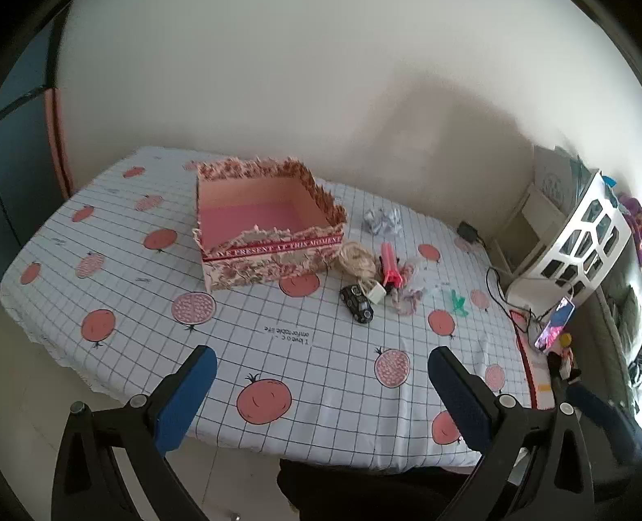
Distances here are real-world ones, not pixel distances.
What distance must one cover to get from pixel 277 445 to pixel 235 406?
0.072 m

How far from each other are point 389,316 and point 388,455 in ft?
0.791

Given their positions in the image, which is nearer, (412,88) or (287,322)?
(287,322)

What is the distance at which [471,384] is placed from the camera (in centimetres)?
7.2

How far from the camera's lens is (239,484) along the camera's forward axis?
0.589 m

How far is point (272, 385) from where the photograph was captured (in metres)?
0.297

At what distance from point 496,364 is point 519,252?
24.54 inches

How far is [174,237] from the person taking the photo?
0.424 meters

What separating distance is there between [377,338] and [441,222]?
53.4 centimetres

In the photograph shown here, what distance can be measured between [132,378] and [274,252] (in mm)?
282

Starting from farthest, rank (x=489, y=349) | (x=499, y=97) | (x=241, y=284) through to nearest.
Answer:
(x=499, y=97)
(x=489, y=349)
(x=241, y=284)

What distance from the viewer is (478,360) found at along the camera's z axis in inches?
15.88

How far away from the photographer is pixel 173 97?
603 mm

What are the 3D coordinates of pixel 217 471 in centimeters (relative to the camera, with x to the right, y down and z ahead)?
(-37.8, 75.2, 60.5)

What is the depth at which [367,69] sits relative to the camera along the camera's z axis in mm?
531

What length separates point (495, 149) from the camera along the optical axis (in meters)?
0.592

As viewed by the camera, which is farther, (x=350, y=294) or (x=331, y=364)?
(x=350, y=294)

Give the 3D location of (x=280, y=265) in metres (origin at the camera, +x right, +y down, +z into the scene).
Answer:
(-0.064, 0.007, 0.393)

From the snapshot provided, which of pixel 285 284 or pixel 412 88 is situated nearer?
pixel 285 284

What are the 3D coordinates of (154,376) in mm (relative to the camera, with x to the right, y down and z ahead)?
(-223, 150, 253)

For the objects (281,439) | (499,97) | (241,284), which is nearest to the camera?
(281,439)

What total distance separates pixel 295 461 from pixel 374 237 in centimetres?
48.6

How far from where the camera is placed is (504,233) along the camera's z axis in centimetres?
75.2
